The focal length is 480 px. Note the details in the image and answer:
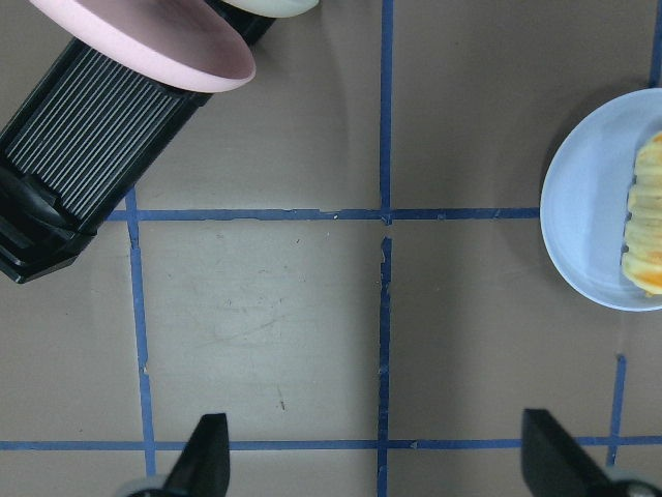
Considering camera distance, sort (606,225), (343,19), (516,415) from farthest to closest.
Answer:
(516,415), (606,225), (343,19)

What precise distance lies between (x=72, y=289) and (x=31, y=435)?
0.166 meters

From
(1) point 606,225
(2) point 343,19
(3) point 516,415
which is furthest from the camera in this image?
(3) point 516,415

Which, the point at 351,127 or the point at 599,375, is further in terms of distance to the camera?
the point at 599,375

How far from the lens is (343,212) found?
0.452m

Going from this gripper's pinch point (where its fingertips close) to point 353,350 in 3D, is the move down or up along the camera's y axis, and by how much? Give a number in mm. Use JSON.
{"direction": "down", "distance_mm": 44}

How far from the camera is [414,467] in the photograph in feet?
1.642

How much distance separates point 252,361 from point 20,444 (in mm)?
260

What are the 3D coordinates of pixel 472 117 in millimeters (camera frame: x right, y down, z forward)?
(125, -119, 438)

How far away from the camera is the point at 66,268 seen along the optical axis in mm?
458

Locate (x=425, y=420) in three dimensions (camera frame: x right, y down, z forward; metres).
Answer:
(0.093, 0.178, 0.491)

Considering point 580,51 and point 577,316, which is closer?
point 580,51

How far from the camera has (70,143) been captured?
1.343ft

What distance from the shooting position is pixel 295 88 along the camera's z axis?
0.432m

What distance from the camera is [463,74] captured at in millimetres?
431

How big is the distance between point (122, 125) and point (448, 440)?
0.435 metres

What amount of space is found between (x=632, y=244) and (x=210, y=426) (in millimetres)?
444

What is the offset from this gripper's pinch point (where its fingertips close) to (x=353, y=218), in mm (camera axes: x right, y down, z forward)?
(5, -86, 293)

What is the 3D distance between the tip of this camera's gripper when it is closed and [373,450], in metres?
0.371

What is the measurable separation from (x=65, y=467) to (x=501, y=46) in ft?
1.960

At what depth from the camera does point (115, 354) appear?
47.5cm

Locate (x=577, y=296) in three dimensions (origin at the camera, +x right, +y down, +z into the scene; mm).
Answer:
(238, 48, 470)

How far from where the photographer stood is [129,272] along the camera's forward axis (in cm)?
46.0

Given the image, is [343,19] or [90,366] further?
[90,366]

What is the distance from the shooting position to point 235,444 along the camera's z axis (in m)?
0.494

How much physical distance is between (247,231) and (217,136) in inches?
3.61

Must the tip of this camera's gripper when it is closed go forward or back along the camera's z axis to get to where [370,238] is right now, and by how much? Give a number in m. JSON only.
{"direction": "forward", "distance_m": 0.297}
